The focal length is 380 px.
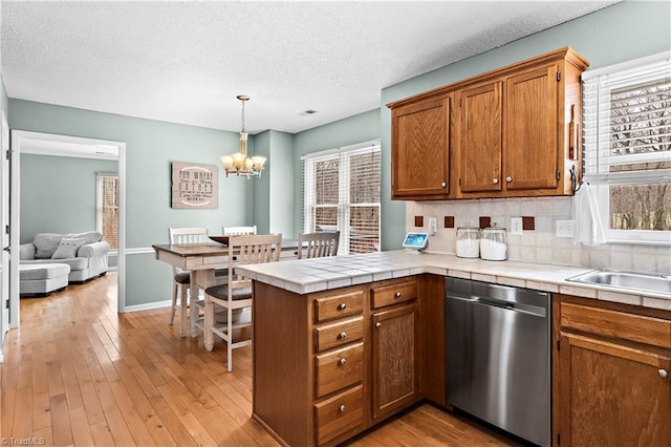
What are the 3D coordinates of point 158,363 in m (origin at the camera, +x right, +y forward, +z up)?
(-1.45, 3.14, -1.15)

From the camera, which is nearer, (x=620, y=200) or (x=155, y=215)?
(x=620, y=200)

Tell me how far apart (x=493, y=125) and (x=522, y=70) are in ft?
1.11

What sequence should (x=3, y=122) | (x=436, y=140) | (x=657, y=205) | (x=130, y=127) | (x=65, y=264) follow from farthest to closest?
(x=65, y=264), (x=130, y=127), (x=3, y=122), (x=436, y=140), (x=657, y=205)

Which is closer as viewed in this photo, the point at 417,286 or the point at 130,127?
the point at 417,286

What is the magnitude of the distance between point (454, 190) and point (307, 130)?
3301 mm

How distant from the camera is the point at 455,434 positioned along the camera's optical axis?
7.07 ft

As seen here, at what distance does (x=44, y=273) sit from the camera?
5613 mm

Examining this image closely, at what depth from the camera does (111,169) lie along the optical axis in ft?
27.1

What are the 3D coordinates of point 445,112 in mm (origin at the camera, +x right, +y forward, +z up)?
(765, 2674, 772)

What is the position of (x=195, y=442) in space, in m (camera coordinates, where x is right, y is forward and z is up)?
(-0.76, 2.07, -1.18)

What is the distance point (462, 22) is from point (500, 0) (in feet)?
0.92

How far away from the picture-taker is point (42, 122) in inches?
167

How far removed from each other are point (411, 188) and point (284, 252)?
154cm

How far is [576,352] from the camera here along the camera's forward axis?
5.88ft

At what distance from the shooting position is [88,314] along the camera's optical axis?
468 centimetres

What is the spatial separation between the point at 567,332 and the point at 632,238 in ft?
2.63

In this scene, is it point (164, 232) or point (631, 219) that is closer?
point (631, 219)

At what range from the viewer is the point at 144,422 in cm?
225

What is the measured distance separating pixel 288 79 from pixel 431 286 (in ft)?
7.47

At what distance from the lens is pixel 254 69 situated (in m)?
3.26

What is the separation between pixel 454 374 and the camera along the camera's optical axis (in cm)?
230

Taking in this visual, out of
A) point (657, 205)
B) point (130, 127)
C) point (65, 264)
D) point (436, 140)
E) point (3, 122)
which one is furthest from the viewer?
point (65, 264)
